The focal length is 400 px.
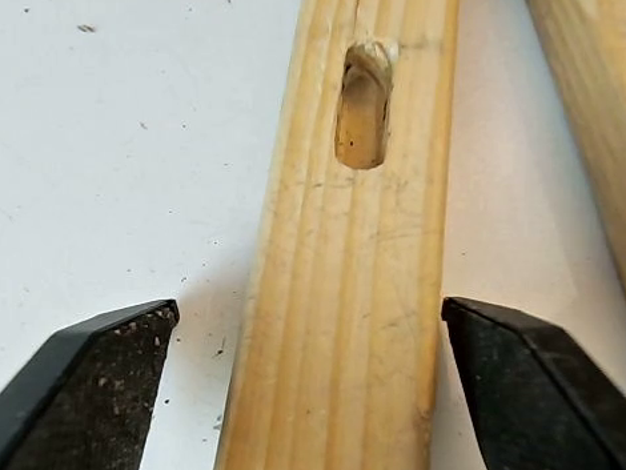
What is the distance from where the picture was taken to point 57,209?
0.12 m

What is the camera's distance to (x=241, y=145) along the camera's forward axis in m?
0.13

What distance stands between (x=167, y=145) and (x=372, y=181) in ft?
0.22

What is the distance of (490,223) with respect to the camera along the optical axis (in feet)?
0.41

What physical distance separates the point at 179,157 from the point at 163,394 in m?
0.07

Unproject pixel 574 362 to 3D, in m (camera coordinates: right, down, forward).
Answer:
(0.040, 0.020, 0.062)

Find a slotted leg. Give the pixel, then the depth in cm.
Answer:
(354, 270), 9.2 cm

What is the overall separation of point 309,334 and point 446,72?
0.08 metres

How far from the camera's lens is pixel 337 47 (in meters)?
0.12

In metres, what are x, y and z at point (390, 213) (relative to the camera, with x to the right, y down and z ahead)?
(0.018, -0.005, 0.097)

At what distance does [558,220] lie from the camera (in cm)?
12.7

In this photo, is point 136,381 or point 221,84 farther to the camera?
point 221,84

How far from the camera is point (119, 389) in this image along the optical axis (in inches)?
2.78

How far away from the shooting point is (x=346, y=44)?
11.7 centimetres

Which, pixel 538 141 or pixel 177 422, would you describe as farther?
pixel 538 141

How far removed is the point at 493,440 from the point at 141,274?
0.310ft

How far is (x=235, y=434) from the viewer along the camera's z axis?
3.23 inches
